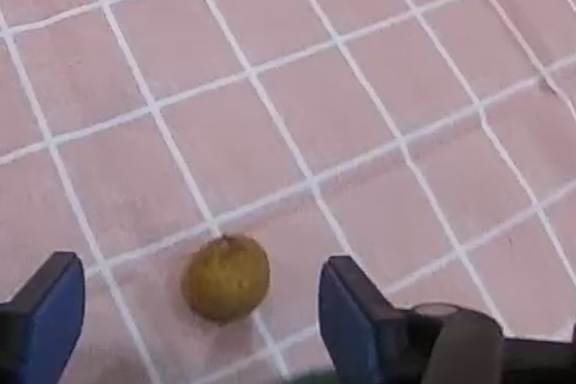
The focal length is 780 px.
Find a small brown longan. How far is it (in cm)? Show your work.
Pixel: (226, 280)
Opposite edges: (182, 279), (269, 279)
Size in the image = 269 − 182 = 87 px
Real size ≈ 2.6 cm
Depth = focal length × real size ÷ size in the image = 780 × 2.6 ÷ 87 = 23.3 cm
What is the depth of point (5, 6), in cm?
28.1
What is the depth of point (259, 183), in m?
0.26
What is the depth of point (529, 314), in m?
0.25
